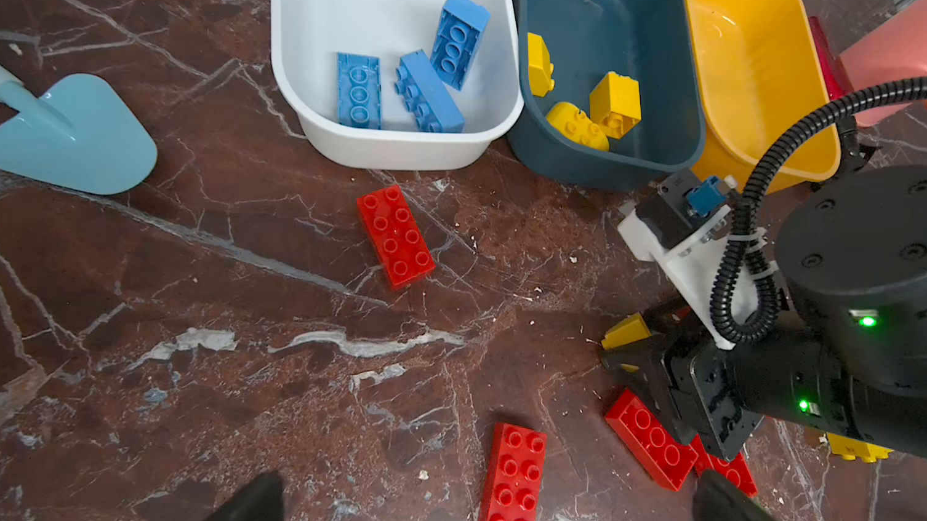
**Which answer, right or left, is the mistaken side of the gripper where the pale blue plastic trowel sits in the camera view?**
Right

**In top-left-origin pixel coordinates, would checking whether the y of the pale blue plastic trowel exceeds the y of the red lego near (x=389, y=222) return true?**
No

**If I want a cropped picture showing the pale blue plastic trowel without the blue brick near (x=463, y=17), should I cut from the left or right side?**
Right

